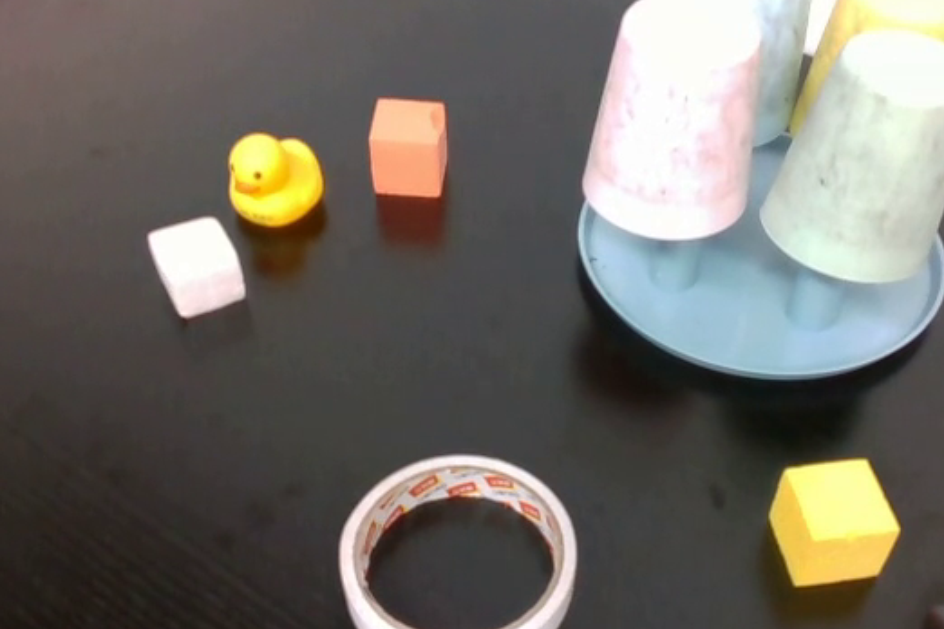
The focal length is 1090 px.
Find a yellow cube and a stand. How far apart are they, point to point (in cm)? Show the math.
Yellow cube: at (834, 519), depth ≈ 42.5 cm
Stand: at (764, 340), depth ≈ 53.2 cm
Gap across the image ≈ 7.4 cm
Depth gap = 53.2 - 42.5 = 10.7 cm
Total distance = sqrt(gap across the image^2 + depth gap^2) = sqrt(7.4^2 + 10.7^2) = 13.0 cm
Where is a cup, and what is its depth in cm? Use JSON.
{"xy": [872, 158], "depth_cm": 44.4}
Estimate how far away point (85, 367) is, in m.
0.504
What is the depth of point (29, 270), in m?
0.544
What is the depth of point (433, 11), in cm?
72.4
